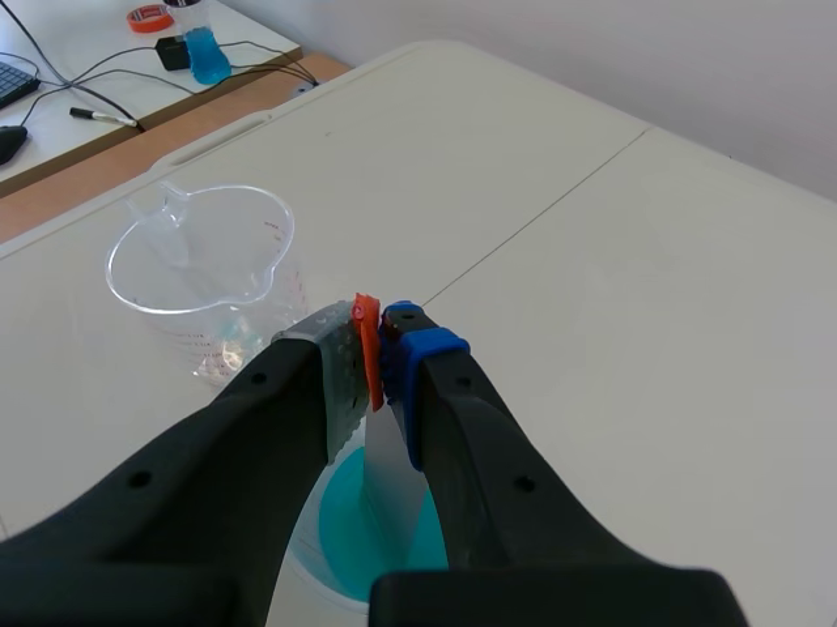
open gripper how much for the blue solution near (207, 62)? 6.0 centimetres
How far into the scene is the blue solution near (207, 62), counting from the camera? 91.4 centimetres
